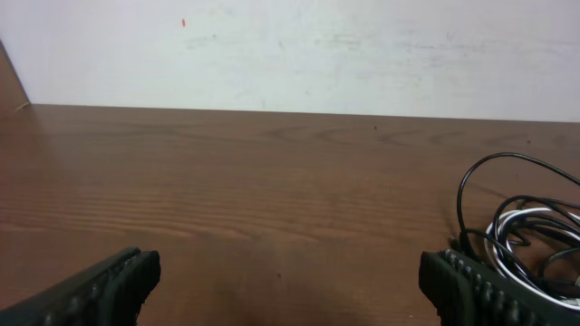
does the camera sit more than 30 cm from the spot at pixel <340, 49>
Yes
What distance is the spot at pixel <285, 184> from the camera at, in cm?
About 40.3 cm.
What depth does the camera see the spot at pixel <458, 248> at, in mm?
The depth is 312 mm.
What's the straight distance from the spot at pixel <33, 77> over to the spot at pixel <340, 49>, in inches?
Somewhere around 23.6 in.
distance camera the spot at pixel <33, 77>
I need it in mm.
Looks like 574 mm.
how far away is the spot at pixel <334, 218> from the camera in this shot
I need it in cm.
Approximately 35.0 cm.
